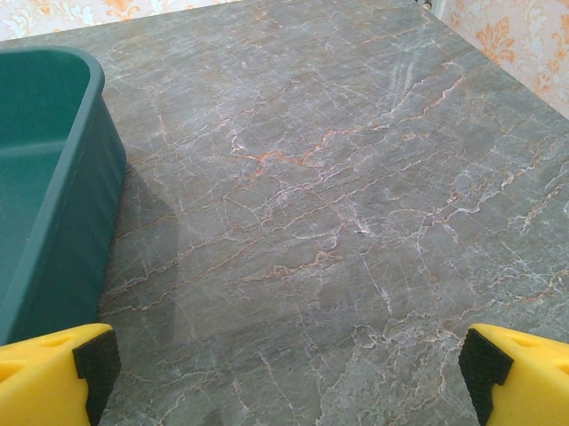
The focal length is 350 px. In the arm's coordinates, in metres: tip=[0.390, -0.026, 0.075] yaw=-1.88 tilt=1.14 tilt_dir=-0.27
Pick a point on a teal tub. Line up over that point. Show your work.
Teal tub: pixel (66, 163)
Where the gripper would land: (301, 391)
Error right in the image ≈ -0.085 m
Error up in the image ≈ 0.067 m
Image right, in the arm's axes = (cos(yaw), sin(yaw)) = (cos(-1.88), sin(-1.88)) = (-0.304, -0.953)
Image up, in the arm's axes = (-sin(yaw), cos(yaw)) = (0.953, -0.304)
Move = error right × image right + error up × image up = -0.085 × (-0.304, -0.953) + 0.067 × (0.953, -0.304) = (0.090, 0.061) m
New position = tip + move = (0.390, -0.026) + (0.090, 0.061) = (0.480, 0.035) m
Distance to move = √(0.090² + 0.061²) = 0.109 m
Already lined up (within 0.02 m)? 0.109 ≥ 0.02, so no
